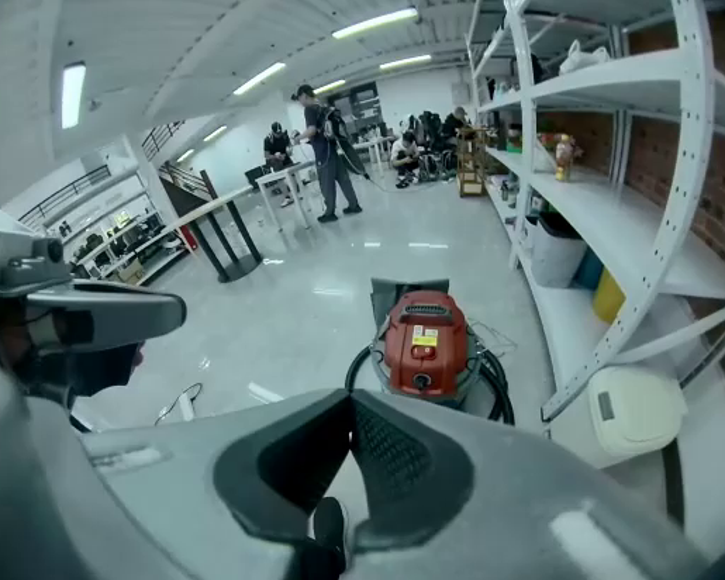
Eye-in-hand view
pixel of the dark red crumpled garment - no dark red crumpled garment in this image
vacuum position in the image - (x=424, y=341)
